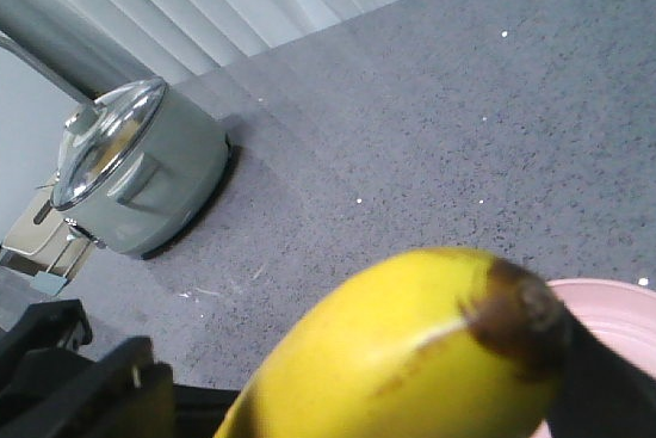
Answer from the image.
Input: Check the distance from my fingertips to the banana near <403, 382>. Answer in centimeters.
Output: 3.4
